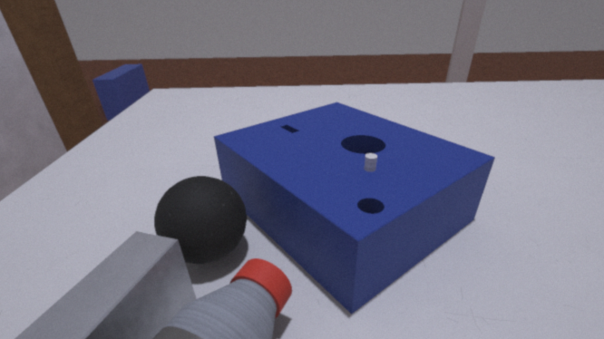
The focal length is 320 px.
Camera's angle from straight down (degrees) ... 61
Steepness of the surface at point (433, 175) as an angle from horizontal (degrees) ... 0
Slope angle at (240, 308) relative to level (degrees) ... 32
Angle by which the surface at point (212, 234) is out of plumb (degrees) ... 15
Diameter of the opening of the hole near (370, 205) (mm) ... 15
